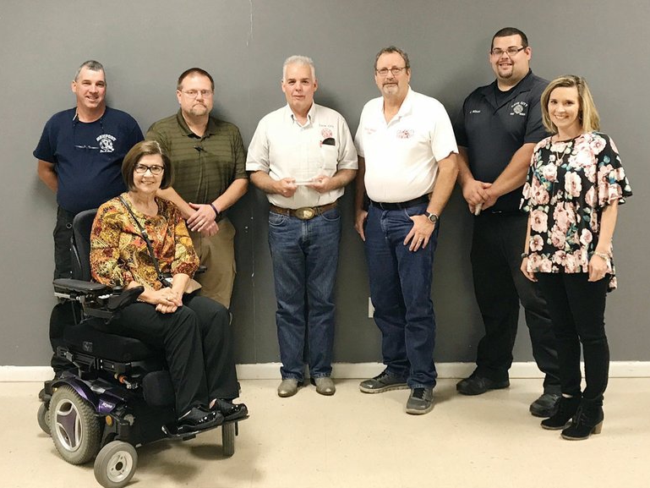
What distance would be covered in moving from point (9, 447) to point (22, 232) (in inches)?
51.0

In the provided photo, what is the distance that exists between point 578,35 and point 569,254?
1.49 meters

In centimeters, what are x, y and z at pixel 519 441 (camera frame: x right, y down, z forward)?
(87, 89, 314)

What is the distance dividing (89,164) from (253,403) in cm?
149

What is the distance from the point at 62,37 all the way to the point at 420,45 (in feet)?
6.36

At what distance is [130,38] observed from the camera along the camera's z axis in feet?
12.4

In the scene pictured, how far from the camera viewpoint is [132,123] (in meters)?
3.70

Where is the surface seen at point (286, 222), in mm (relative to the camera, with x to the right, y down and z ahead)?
(-205, -116, 3675)

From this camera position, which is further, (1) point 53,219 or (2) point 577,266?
(1) point 53,219

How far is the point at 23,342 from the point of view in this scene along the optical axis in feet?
13.0

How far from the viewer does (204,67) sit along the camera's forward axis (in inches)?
150

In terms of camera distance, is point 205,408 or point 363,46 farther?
point 363,46

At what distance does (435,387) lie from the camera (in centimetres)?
386

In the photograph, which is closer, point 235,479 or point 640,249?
point 235,479

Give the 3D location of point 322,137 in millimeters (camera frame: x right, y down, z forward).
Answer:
(-13, -554, 3625)

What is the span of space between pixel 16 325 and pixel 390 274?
2.15 meters

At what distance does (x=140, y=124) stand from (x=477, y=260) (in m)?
1.98

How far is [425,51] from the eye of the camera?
3.81 metres

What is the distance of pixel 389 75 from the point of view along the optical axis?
134 inches

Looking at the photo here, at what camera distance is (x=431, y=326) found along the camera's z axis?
3.54 m

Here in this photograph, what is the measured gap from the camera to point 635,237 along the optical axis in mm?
3925
